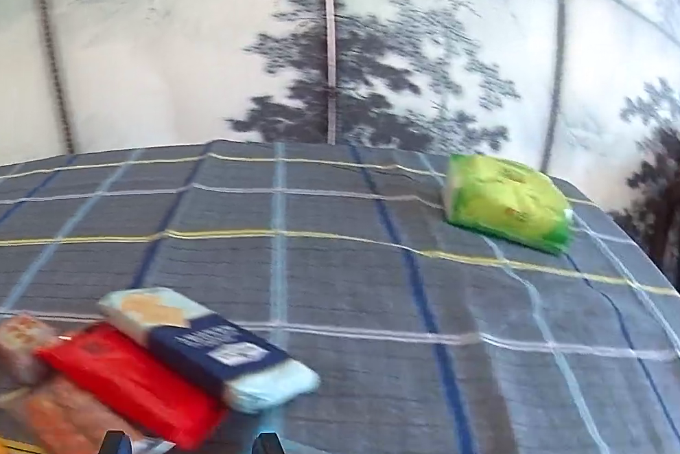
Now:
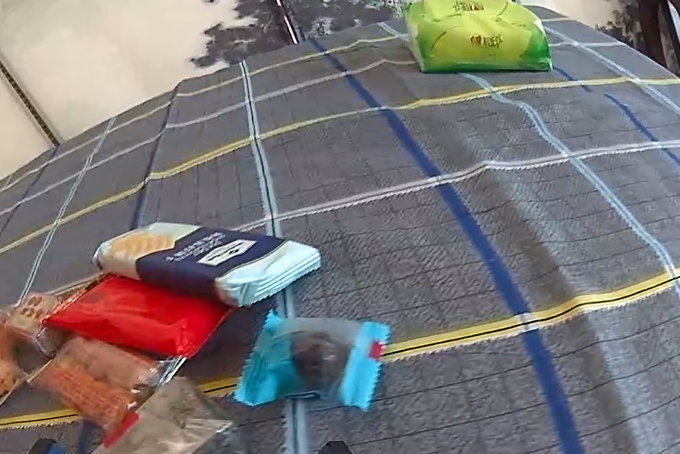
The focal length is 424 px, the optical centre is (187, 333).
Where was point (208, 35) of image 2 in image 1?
[254, 102]
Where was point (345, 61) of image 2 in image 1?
[379, 183]
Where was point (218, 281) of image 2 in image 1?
[228, 383]
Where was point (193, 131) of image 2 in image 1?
[217, 200]
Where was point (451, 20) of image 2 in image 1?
[492, 185]
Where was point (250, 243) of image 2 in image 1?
[262, 352]
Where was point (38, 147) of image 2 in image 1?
[54, 147]
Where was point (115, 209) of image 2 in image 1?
[123, 252]
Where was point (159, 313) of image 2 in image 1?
[159, 391]
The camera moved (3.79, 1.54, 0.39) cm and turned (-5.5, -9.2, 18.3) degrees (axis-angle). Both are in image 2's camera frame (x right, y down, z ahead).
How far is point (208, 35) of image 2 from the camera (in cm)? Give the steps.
Match in image 1: (254, 102)
Lens distortion: too large to triangulate
Estimated depth ≈ 58.0 cm
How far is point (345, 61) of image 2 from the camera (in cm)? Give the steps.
Match in image 1: (379, 183)
Lens distortion: too large to triangulate
Estimated depth ≈ 36.4 cm
